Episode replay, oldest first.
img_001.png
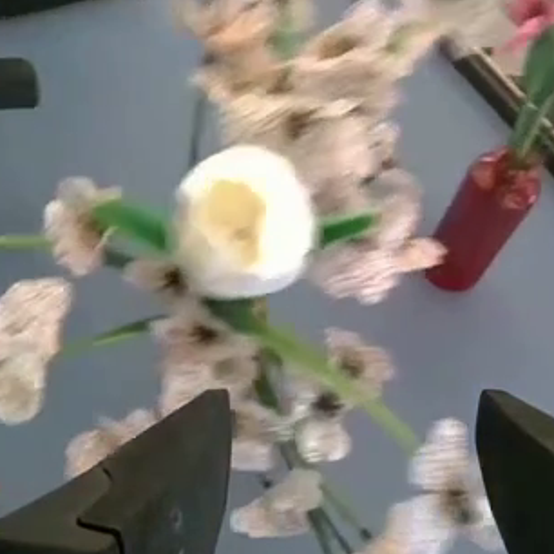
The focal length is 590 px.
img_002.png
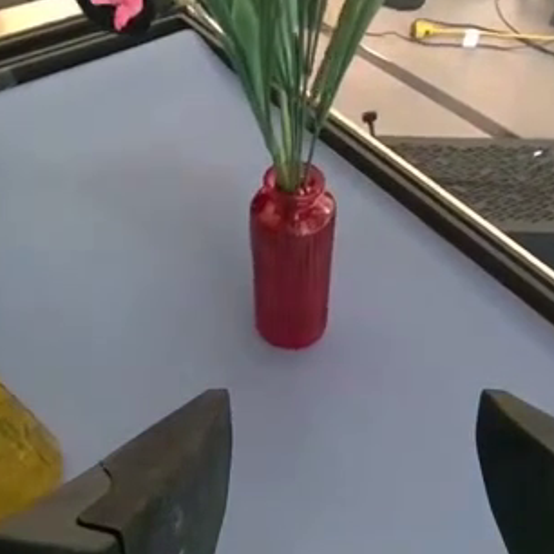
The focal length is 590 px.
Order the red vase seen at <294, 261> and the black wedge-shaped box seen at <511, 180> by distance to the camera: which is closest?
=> the red vase
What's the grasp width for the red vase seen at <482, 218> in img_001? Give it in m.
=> approximately 0.048 m
